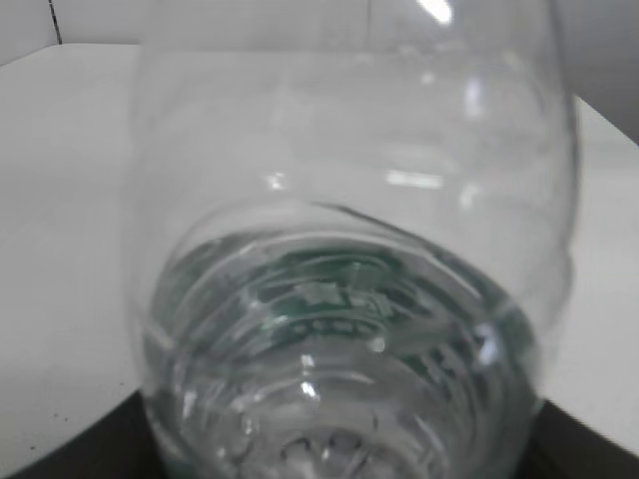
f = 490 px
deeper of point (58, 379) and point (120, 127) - Point (120, 127)
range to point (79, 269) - 7.8 inches
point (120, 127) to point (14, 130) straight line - 2.6 inches
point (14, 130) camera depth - 12.6 inches
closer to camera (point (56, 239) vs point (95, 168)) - Point (56, 239)
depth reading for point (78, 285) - 7.5 inches
